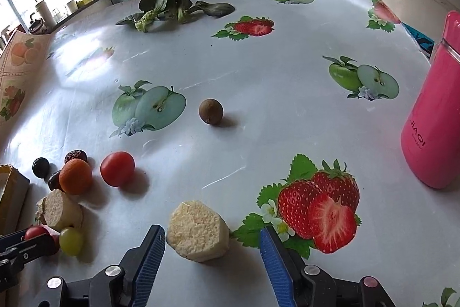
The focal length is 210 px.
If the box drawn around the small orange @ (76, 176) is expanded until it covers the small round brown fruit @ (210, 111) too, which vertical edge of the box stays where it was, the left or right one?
Left.
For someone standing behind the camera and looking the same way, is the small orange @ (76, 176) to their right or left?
Left.
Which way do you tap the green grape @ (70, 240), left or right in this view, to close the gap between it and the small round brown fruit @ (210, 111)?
Right.
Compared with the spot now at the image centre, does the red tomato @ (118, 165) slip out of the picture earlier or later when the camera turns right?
Earlier.
